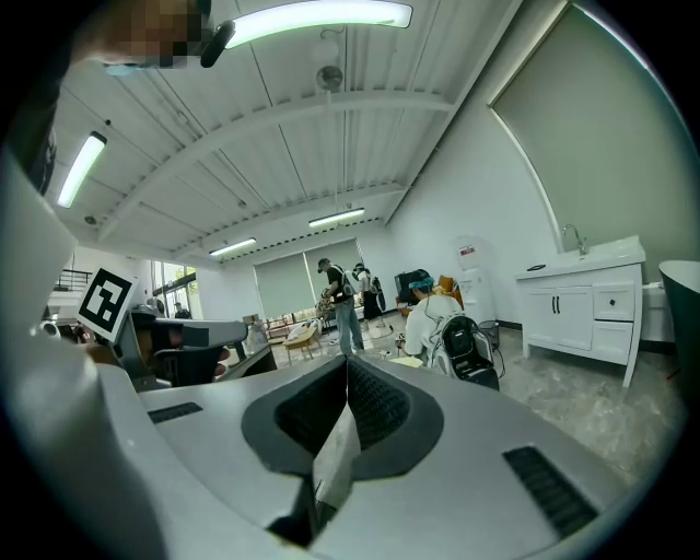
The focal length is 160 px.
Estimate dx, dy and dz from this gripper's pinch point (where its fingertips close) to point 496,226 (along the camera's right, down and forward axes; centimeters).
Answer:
(172.4, -64.3, 142.2)

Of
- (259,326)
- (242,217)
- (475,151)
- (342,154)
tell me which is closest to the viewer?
(475,151)

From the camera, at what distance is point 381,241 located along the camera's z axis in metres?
4.47

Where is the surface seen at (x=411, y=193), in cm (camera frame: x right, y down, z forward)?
(125.7, -171.6, 305.0)

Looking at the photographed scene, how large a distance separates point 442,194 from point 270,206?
2935mm

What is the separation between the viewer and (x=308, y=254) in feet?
14.36

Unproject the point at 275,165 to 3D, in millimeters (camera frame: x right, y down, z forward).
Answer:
(-1001, -1484, 1847)

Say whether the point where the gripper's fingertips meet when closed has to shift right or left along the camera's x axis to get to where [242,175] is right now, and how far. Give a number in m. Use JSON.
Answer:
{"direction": "left", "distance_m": 1.445}

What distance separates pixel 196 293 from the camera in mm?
4149

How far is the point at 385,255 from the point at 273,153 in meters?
3.50

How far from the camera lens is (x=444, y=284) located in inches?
104.21

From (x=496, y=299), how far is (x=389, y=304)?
277.6 cm

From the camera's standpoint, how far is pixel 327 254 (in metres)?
4.37

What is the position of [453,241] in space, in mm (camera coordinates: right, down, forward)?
(1387, -483, 1988)

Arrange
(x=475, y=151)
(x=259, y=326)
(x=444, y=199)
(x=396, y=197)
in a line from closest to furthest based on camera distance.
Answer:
(x=475, y=151), (x=444, y=199), (x=396, y=197), (x=259, y=326)

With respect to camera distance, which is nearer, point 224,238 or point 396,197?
point 224,238

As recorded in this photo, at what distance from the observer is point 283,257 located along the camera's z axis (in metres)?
4.38

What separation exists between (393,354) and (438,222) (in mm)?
2251

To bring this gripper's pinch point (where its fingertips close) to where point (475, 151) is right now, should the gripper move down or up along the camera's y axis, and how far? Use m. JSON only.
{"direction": "up", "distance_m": 1.567}

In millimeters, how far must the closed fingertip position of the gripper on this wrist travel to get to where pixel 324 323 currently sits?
4164

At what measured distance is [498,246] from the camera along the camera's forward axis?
5.132ft

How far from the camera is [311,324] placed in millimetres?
4089

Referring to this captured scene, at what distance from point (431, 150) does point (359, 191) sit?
147.6cm

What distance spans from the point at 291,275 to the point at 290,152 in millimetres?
3160

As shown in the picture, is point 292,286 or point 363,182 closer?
point 363,182

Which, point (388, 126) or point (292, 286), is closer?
point (388, 126)

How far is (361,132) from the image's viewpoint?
66.47 inches
